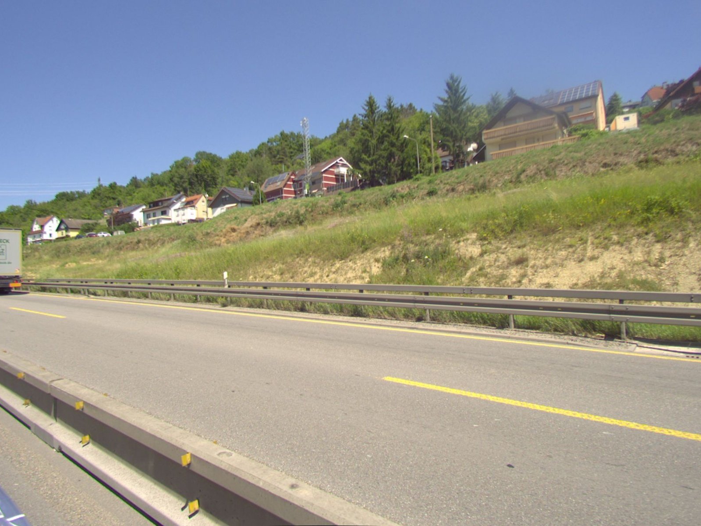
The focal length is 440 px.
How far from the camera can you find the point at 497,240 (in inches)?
619

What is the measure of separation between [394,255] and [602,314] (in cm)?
1001

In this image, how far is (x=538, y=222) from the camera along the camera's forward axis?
50.4ft

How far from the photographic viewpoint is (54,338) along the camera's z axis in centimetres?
909

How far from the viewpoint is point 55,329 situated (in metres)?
10.6

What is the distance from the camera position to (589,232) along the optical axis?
14189 millimetres

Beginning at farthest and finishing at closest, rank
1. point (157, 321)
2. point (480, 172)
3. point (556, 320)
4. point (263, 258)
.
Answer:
1. point (480, 172)
2. point (263, 258)
3. point (157, 321)
4. point (556, 320)

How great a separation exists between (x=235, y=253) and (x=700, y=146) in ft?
92.2

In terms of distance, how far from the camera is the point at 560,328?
29.5 feet

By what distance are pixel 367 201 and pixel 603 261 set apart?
34754 mm

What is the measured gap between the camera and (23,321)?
12.5 m

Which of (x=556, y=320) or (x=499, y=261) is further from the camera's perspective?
(x=499, y=261)

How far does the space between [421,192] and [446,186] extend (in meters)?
2.51

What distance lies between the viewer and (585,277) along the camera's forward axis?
12557mm

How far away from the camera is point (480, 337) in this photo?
28.3 feet

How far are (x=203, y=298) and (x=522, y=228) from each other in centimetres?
1210

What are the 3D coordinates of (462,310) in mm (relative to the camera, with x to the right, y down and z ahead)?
(2478, 1020, 9820)

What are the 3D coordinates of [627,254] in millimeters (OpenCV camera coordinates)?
(7757, -224, 12716)

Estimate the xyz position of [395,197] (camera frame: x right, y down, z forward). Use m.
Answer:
(4.16, -5.88, 40.67)

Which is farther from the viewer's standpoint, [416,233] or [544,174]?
[544,174]

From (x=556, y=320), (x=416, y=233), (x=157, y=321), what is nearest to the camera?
(x=556, y=320)

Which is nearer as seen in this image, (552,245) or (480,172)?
(552,245)

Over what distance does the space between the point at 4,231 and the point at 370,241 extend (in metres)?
21.8
